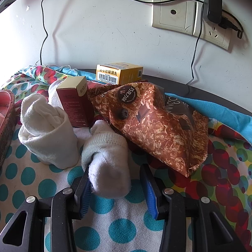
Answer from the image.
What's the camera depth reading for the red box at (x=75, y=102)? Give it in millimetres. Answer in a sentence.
From the lens, the red box at (x=75, y=102) is about 132 millimetres away.

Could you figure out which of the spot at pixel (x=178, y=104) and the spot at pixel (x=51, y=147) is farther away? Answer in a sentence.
Between the spot at pixel (x=51, y=147) and the spot at pixel (x=178, y=104), the one that lies farther from the camera is the spot at pixel (x=178, y=104).

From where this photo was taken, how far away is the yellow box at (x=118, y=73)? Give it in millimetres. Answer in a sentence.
Judging by eye, the yellow box at (x=118, y=73) is 185 millimetres from the camera.

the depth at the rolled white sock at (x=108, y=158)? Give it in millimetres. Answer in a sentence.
The distance between the lens and the rolled white sock at (x=108, y=158) is 89 millimetres.

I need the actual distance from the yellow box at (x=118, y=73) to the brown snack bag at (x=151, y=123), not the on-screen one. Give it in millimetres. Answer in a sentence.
The direct distance between the yellow box at (x=118, y=73) and the brown snack bag at (x=151, y=123) works out to 118 millimetres.

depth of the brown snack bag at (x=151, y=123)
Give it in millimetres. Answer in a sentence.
In this image, the depth of the brown snack bag at (x=151, y=123) is roughly 104 millimetres.

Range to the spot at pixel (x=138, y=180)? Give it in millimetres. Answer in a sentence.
The picture puts the spot at pixel (x=138, y=180) at a depth of 116 millimetres.

